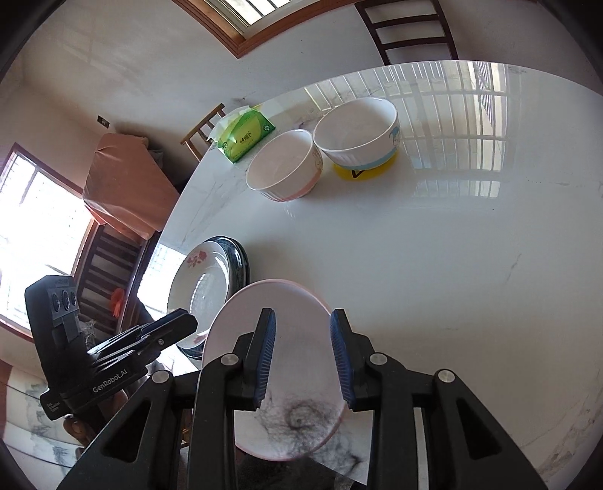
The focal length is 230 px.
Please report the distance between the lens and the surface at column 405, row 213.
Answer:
24 centimetres
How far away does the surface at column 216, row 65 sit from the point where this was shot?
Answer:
93 centimetres
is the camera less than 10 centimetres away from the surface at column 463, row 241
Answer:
No
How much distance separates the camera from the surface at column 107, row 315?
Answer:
192 centimetres
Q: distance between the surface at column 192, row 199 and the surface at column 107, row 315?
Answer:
250 centimetres
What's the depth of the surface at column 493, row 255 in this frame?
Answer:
17 centimetres
